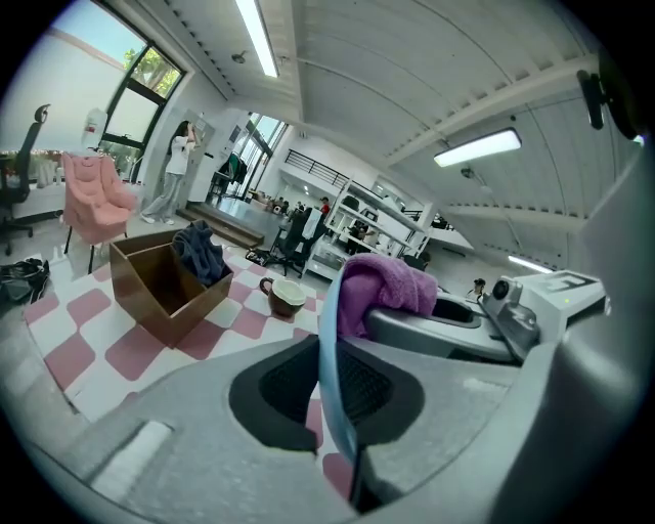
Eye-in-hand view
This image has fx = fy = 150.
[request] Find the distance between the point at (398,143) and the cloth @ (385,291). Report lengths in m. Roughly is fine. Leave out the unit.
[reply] 3.1
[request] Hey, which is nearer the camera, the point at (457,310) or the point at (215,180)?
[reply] point at (457,310)
